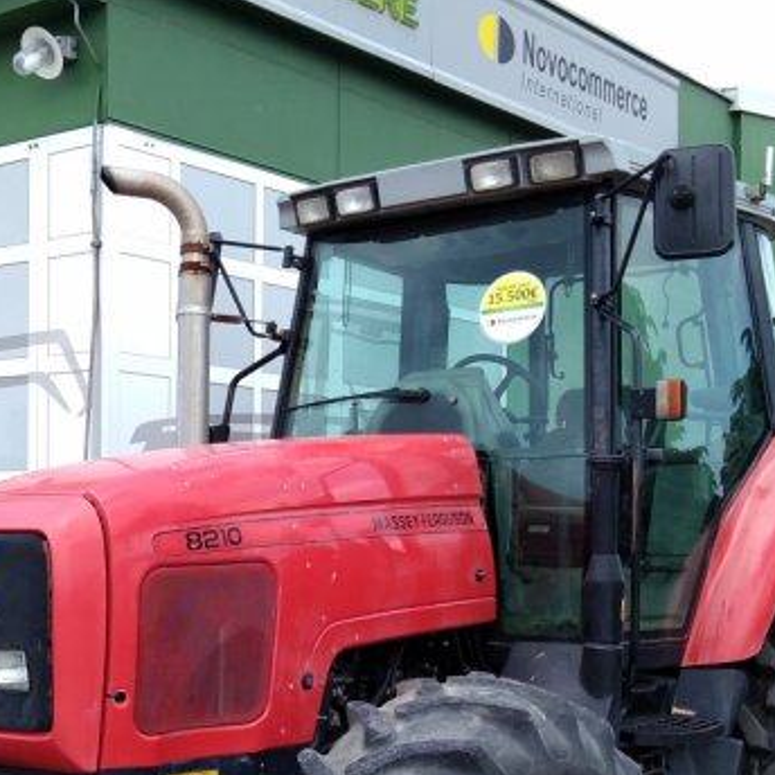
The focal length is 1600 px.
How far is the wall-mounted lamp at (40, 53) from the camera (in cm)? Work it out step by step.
Opposite edges: (11, 56), (78, 56)
Real size ≈ 31.3 cm
Apparent size = 78 − 11 = 67 px
Depth = focal length × real size / apparent size = 1600 × 31.3 / 67 = 747.5 cm
